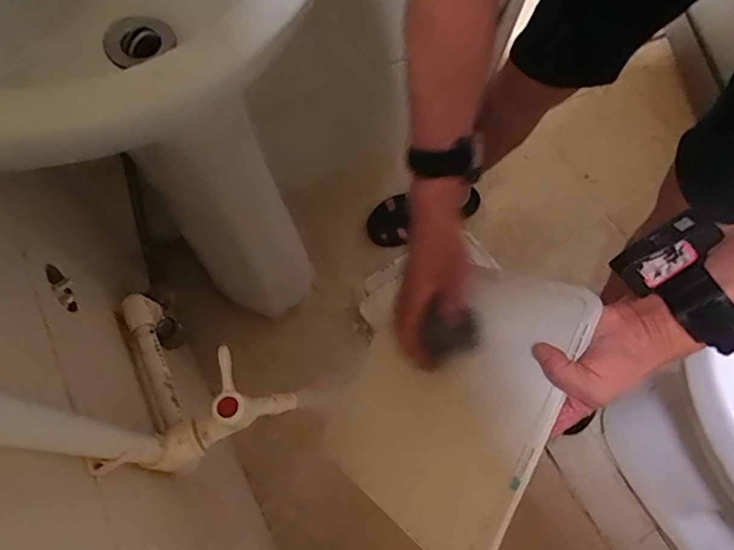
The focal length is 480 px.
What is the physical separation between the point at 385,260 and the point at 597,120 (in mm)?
624

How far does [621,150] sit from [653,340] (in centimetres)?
93.4

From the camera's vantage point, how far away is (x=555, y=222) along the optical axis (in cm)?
112.1

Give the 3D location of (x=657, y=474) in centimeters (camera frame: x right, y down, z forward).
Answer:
(52.0, 35.8, 87.7)

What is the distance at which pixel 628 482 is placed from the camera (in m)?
0.892

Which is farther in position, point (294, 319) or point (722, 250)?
point (294, 319)

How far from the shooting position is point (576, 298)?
1.389ft

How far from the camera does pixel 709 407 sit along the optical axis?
24.10 inches

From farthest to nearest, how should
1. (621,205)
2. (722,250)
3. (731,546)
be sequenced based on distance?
1. (621,205)
2. (731,546)
3. (722,250)

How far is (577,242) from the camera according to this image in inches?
42.93

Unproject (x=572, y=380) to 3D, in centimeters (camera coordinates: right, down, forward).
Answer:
(16.3, 8.3, 38.6)

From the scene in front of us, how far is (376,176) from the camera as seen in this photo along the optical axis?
1099mm

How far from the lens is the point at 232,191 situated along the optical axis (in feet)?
2.232

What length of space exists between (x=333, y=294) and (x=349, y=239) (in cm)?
13.1

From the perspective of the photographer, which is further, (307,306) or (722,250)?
(307,306)

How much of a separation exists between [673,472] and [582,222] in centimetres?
53.4

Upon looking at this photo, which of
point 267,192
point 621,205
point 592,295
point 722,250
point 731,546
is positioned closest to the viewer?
point 722,250

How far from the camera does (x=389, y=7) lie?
88.6cm

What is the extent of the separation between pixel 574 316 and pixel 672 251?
3.58 inches

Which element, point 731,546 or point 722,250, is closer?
point 722,250

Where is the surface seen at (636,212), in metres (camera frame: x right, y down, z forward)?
(0.603, -0.140, 1.098)

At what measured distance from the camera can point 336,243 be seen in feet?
3.565

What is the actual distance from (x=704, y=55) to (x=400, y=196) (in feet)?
2.454
